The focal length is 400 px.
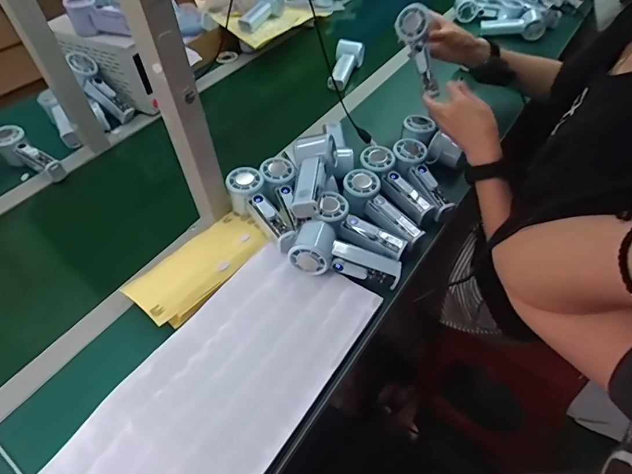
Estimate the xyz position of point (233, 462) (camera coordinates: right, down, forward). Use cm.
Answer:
(-8.6, 23.5, 41.8)

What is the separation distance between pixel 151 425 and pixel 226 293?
179mm

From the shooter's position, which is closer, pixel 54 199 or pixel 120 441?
pixel 120 441

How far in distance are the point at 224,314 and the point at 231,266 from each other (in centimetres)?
7.2

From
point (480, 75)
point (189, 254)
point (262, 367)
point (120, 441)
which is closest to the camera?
point (120, 441)

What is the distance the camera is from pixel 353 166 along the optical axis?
0.676 meters

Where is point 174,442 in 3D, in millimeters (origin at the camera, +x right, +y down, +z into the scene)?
(-151, 219, 425)

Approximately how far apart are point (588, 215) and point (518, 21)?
99.3 cm

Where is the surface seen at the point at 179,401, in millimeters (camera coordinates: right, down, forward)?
(-154, 186, 452)

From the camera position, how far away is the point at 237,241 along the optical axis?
0.595 metres

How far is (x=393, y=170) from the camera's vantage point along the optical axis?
0.656 m

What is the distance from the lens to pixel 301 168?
24.47 inches

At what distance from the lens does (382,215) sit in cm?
61.0

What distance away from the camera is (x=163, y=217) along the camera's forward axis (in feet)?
3.166

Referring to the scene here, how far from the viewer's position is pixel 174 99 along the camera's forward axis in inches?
19.09

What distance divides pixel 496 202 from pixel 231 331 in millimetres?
414

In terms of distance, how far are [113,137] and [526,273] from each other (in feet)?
2.643

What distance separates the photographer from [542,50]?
4.252ft

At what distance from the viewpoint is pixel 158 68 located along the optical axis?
452mm

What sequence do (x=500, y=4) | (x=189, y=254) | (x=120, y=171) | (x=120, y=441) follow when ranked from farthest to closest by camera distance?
1. (x=500, y=4)
2. (x=120, y=171)
3. (x=189, y=254)
4. (x=120, y=441)

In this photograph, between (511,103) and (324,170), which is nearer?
(324,170)

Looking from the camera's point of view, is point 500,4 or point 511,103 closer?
point 511,103
